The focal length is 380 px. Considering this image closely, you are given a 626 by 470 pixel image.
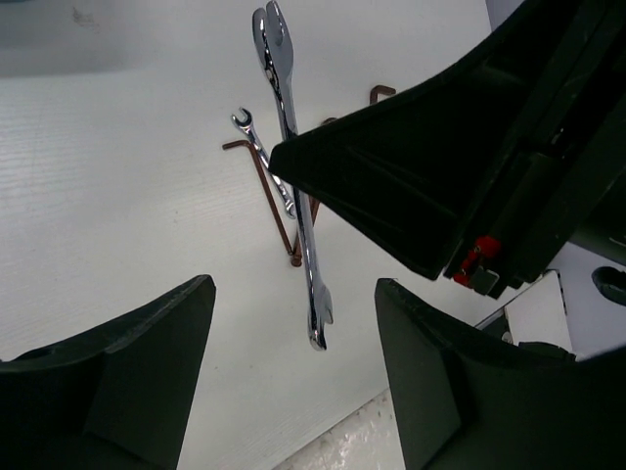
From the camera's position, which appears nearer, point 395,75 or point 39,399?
point 39,399

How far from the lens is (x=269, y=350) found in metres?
0.38

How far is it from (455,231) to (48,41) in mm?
336

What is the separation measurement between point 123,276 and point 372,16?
0.42 metres

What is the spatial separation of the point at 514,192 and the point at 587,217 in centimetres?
2.1

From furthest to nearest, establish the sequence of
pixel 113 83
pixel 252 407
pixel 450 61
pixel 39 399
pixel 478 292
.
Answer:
1. pixel 450 61
2. pixel 252 407
3. pixel 113 83
4. pixel 478 292
5. pixel 39 399

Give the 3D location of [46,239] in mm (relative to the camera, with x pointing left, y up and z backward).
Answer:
(197, 1, -284)

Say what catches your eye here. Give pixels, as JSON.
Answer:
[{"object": "wrench", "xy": [306, 227]}]

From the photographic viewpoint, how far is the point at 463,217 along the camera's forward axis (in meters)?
0.12

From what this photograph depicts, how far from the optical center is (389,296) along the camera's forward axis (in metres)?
0.12

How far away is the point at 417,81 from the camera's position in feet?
1.71

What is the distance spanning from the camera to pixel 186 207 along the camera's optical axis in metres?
0.34

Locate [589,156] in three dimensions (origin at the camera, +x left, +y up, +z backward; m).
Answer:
(-0.067, 0.020, -0.090)

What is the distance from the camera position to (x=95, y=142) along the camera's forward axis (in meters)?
0.30

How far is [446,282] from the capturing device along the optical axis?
532 mm

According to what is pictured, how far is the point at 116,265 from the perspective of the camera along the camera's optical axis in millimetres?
309

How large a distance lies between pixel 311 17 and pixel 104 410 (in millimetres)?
458
